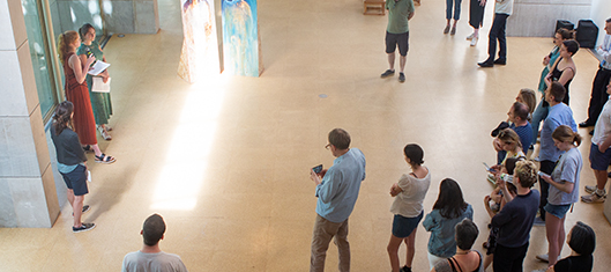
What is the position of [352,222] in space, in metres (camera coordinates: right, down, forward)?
(0.53, 0.97, 7.44)

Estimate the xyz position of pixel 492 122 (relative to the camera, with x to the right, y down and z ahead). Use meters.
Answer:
(2.73, -0.20, 9.60)

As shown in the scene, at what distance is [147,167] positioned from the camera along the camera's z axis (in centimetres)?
857

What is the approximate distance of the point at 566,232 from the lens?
283 inches

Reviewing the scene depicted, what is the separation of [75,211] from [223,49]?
469 cm

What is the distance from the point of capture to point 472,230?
4.58 meters

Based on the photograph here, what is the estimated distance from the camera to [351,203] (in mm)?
5793

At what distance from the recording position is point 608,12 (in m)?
11.7

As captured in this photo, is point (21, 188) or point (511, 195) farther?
point (21, 188)

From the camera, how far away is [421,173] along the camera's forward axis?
5.78 meters

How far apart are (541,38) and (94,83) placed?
27.5 ft

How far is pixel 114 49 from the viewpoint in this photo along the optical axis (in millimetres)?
12264

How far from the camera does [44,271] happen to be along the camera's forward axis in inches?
267

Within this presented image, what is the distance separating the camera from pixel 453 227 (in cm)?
552

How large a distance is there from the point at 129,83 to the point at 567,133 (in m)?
7.12

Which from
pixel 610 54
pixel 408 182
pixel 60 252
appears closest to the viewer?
pixel 408 182

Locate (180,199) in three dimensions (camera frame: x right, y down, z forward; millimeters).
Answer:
(-1445, 744, 7903)

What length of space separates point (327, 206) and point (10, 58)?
344 cm

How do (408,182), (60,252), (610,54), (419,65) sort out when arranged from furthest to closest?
(419,65)
(610,54)
(60,252)
(408,182)

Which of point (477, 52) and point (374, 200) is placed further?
point (477, 52)

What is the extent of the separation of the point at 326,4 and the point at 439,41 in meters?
3.17

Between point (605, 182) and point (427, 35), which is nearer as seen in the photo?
point (605, 182)

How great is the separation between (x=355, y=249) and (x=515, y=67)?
5.97 meters
